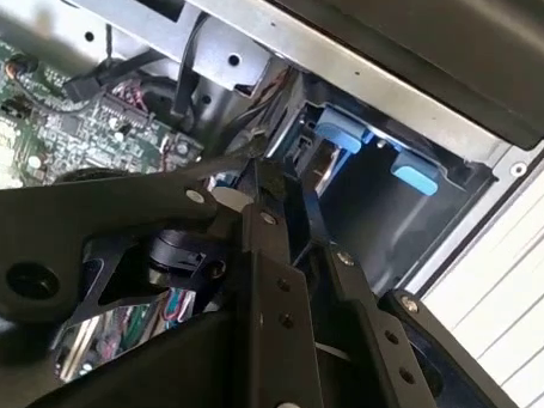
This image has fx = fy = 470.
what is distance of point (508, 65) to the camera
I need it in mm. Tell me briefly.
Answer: Approximately 137 mm.
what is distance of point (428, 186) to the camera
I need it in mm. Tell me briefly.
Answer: 163 mm or so.
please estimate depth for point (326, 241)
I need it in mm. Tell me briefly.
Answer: Roughly 136 mm.
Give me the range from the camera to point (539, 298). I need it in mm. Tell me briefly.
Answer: That's 377 mm.
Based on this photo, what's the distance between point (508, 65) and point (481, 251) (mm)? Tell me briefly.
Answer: My estimate is 254 mm.
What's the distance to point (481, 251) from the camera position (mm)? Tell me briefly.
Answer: Close to 362 mm.
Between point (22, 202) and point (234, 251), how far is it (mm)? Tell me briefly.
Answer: It comes to 45 mm.
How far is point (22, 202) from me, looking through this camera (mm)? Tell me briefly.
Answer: 79 mm from the camera.
